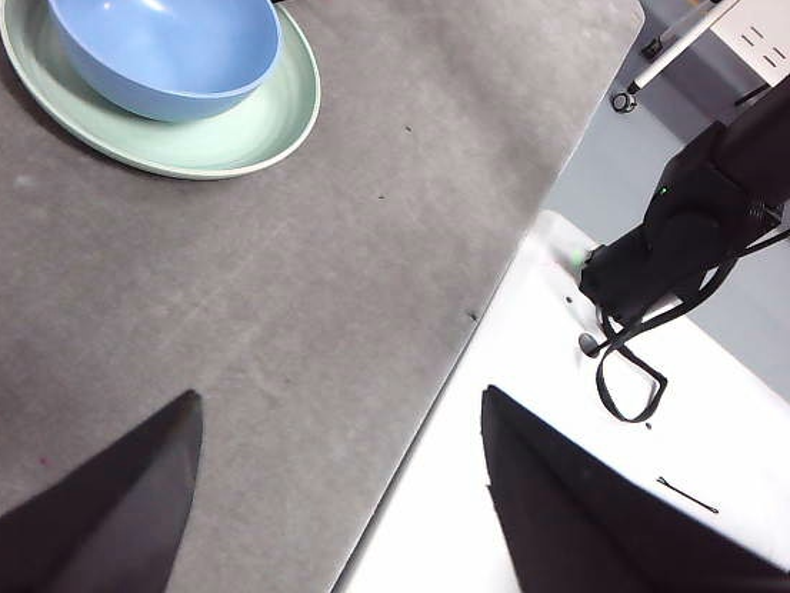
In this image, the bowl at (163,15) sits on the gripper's left.
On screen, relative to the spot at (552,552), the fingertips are higher.
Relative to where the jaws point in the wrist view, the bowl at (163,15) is 6.6 cm up.
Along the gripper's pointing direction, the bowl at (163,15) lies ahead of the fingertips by 37.2 cm.
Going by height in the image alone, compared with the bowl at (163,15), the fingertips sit lower.
